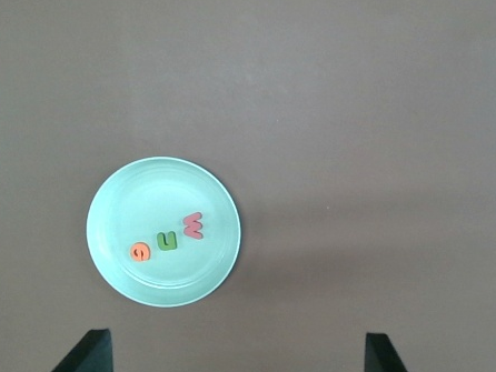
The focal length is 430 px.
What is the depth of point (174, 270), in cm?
57.9
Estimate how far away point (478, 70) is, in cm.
55.4
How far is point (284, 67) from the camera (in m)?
0.554
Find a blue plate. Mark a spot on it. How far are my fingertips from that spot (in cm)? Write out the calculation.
Where the fingertips would meet: at (242, 341), depth: about 16.4 cm
Blue plate: at (162, 217), depth: about 57.4 cm
Forward = object depth - fingertip depth = 57.4 - 16.4 = 41.0 cm
Right of the fingertips: about -13.3 cm
Down from the fingertips: about -1.7 cm
Distance = sqrt(forward^2 + right^2 + down^2) = sqrt(41.0^2 + (-13.3)^2 + (-1.7)^2) = 43.1 cm
